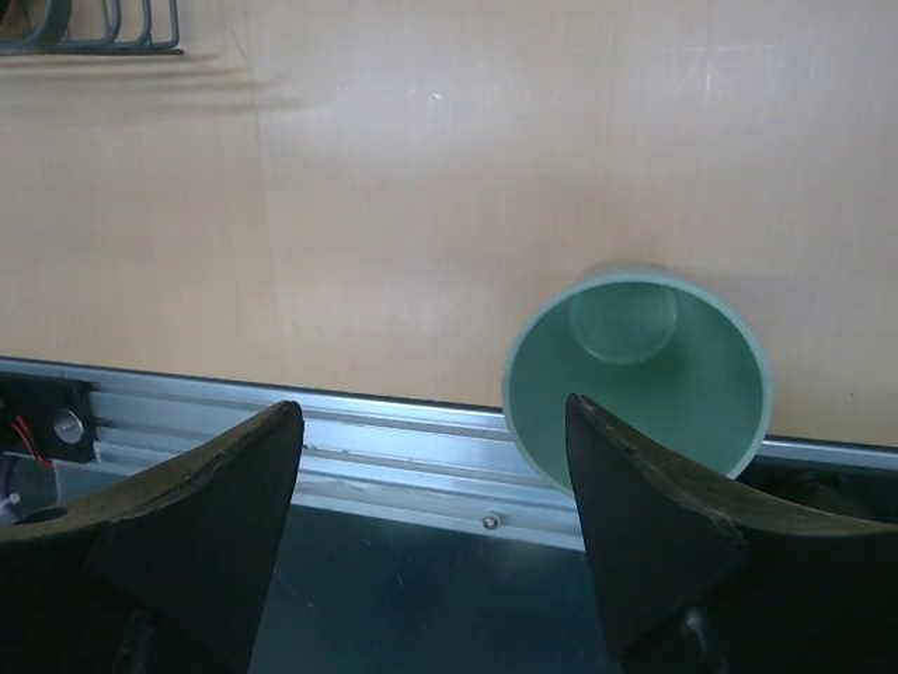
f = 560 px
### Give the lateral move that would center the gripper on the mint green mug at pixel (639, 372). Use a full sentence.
Taken left-right from the claw, the mint green mug at pixel (639, 372) is located 10.8 cm right.

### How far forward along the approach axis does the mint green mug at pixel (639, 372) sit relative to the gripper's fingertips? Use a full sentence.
Along the gripper's pointing direction, the mint green mug at pixel (639, 372) lies ahead of the fingertips by 9.9 cm.

